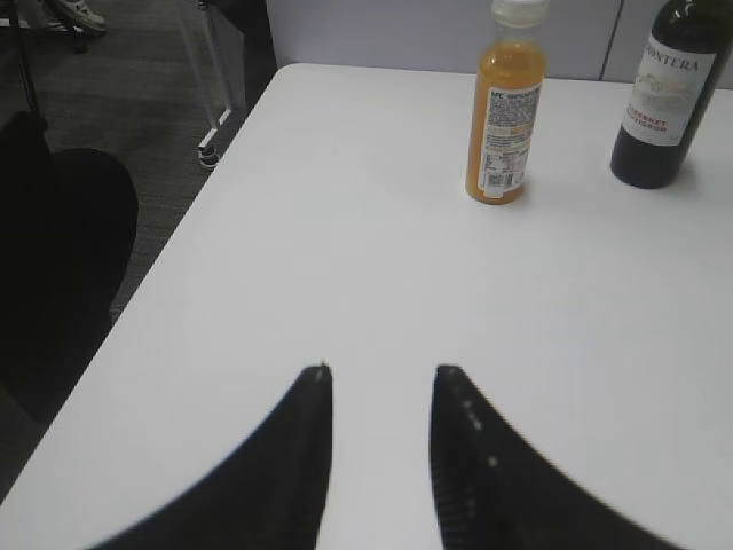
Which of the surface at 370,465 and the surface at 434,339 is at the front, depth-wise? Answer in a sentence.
When the surface at 370,465 and the surface at 434,339 are compared by distance to the camera, the closer is the surface at 370,465.
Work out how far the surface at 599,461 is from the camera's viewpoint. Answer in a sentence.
The distance between the lens and the surface at 599,461 is 13.8 inches.
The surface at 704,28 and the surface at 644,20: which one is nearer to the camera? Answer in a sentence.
In this photo, of the surface at 704,28 and the surface at 644,20, the one closer to the camera is the surface at 704,28.
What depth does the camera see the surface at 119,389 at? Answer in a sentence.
The camera sees the surface at 119,389 at a depth of 15.5 inches.
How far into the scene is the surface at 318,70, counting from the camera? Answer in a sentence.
The surface at 318,70 sits 27.5 inches from the camera.
